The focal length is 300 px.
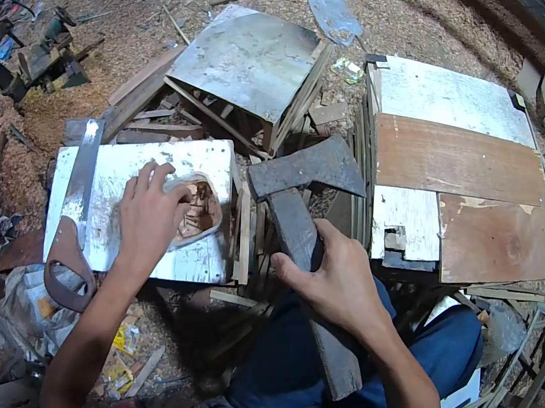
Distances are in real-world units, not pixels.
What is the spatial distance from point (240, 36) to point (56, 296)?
0.728 metres

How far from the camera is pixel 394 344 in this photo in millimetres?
257

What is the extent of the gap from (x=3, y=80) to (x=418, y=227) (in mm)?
1180

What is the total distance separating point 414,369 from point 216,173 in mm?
388

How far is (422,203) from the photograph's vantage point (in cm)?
39.8

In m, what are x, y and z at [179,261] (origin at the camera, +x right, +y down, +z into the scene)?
(-0.138, 0.087, 0.424)

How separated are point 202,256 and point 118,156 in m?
0.232

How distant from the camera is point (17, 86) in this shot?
67.5cm

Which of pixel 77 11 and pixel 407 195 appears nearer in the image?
pixel 407 195

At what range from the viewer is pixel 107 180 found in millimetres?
449

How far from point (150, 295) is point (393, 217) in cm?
63.1

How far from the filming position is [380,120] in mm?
438

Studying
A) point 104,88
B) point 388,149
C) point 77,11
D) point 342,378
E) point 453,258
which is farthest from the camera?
point 77,11

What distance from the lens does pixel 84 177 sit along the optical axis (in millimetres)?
438

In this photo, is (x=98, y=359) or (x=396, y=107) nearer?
(x=98, y=359)

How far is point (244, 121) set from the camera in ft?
2.638

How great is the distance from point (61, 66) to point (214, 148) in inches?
32.36

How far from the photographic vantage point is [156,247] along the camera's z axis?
337mm

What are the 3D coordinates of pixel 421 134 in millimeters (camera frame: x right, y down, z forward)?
(246, -110, 428)

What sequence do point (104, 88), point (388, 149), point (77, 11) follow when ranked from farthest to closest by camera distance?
point (77, 11) > point (104, 88) > point (388, 149)

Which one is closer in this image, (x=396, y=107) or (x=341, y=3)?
(x=396, y=107)

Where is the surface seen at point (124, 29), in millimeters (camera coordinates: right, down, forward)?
(-587, -745, 968)

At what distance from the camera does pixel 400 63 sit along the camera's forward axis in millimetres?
481
